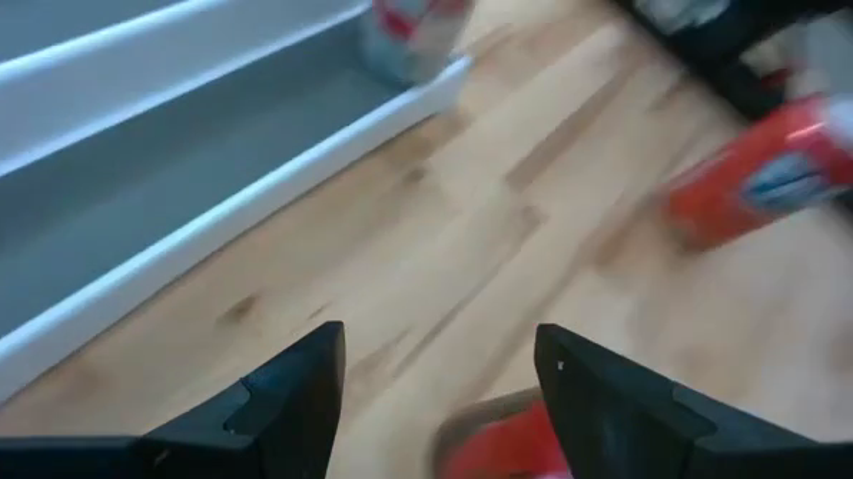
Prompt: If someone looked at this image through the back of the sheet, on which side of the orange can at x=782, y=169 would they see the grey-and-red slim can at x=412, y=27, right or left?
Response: right

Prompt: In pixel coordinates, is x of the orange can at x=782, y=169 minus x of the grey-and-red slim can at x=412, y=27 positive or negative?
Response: positive

